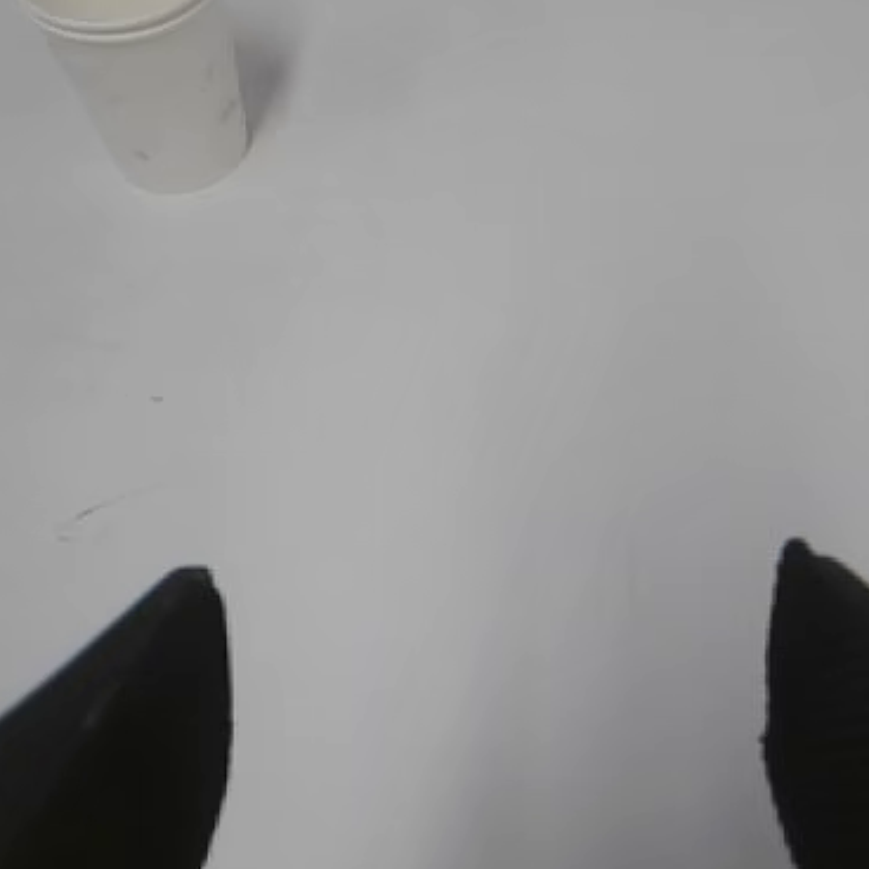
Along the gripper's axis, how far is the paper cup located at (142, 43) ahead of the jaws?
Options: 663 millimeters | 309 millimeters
309 millimeters
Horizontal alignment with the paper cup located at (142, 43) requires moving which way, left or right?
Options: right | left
left
